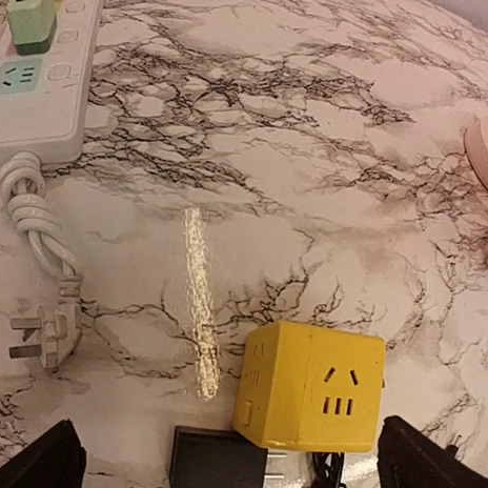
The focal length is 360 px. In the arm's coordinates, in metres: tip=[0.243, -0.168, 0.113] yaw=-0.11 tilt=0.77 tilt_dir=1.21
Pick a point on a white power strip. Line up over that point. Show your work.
White power strip: at (32, 105)
Spot straight below the gripper: (188, 408)
Offset right in the image ≈ -0.111 m
Offset up in the image ≈ 0.179 m
Image right, in the arm's axes = (cos(yaw), sin(yaw)) = (cos(-0.11), sin(-0.11)) = (0.994, -0.110)
Image up, in the arm's axes = (-sin(yaw), cos(yaw)) = (0.110, 0.994)
Move = offset right × image right + offset up × image up = -0.111 × (0.994, -0.110) + 0.179 × (0.110, 0.994) = (-0.091, 0.190) m
New position = tip + move = (0.243, -0.168) + (-0.091, 0.190) = (0.152, 0.022) m
Distance to move = √((-0.091)² + 0.190²) = 0.211 m
Lined up before the move (within 0.02 m)? 0.211 ≥ 0.02, so no
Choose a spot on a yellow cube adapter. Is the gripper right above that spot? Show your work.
Yellow cube adapter: at (311, 381)
Spot straight below the gripper: (188, 408)
Offset right in the image ≈ 0.049 m
Offset up in the image ≈ 0.015 m
Image right, in the arm's axes = (cos(yaw), sin(yaw)) = (cos(-0.11), sin(-0.11)) = (0.994, -0.110)
Image up, in the arm's axes = (-sin(yaw), cos(yaw)) = (0.110, 0.994)
Move = offset right × image right + offset up × image up = 0.049 × (0.994, -0.110) + 0.015 × (0.110, 0.994) = (0.050, 0.010) m
New position = tip + move = (0.243, -0.168) + (0.050, 0.010) = (0.293, -0.158) m
Distance to move = √(0.050² + 0.010²) = 0.051 m
Lined up (within 0.02 m)? 0.051 ≥ 0.02, so no
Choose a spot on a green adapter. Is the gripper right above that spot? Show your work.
Green adapter: at (32, 18)
Spot straight below the gripper: (188, 408)
Offset right in the image ≈ -0.121 m
Offset up in the image ≈ 0.229 m
Image right, in the arm's axes = (cos(yaw), sin(yaw)) = (cos(-0.11), sin(-0.11)) = (0.994, -0.110)
Image up, in the arm's axes = (-sin(yaw), cos(yaw)) = (0.110, 0.994)
Move = offset right × image right + offset up × image up = -0.121 × (0.994, -0.110) + 0.229 × (0.110, 0.994) = (-0.095, 0.241) m
New position = tip + move = (0.243, -0.168) + (-0.095, 0.241) = (0.148, 0.073) m
Distance to move = √((-0.095)² + 0.241²) = 0.259 m
Lined up (within 0.02 m)? 0.259 ≥ 0.02, so no
